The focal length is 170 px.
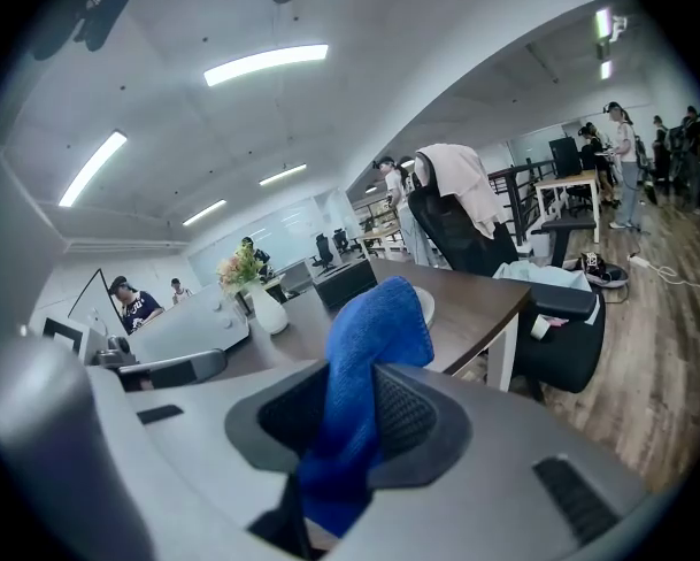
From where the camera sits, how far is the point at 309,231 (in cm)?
519.0

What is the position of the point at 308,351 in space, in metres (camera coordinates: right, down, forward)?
(-0.102, 0.176, 0.408)

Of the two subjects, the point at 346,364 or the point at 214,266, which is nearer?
the point at 346,364

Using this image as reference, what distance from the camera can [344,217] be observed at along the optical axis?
5417mm

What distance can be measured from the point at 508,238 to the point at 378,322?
0.902 metres

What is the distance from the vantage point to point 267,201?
468.5cm

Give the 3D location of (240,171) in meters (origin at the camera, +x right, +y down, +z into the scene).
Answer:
(-3.059, -3.017, 3.872)

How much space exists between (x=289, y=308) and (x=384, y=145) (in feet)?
11.334

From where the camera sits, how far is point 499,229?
2.001 ft

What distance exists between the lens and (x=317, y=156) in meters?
4.595

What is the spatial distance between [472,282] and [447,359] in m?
0.238

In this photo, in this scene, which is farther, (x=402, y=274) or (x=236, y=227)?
(x=236, y=227)

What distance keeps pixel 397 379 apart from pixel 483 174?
2.745 ft

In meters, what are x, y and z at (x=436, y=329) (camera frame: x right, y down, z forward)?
(0.160, 0.092, 0.299)

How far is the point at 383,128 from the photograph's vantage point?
246.6 cm

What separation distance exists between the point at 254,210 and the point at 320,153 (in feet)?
8.681

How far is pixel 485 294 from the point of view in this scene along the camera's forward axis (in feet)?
1.018

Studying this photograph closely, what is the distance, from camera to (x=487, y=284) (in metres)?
0.336

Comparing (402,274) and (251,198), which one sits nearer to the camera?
(402,274)

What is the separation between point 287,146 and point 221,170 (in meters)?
1.849

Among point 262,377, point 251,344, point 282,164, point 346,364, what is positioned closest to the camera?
point 262,377

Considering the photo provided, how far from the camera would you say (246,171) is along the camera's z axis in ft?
12.971

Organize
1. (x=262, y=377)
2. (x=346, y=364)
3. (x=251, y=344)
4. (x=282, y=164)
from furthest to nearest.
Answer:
(x=282, y=164) > (x=251, y=344) > (x=346, y=364) > (x=262, y=377)
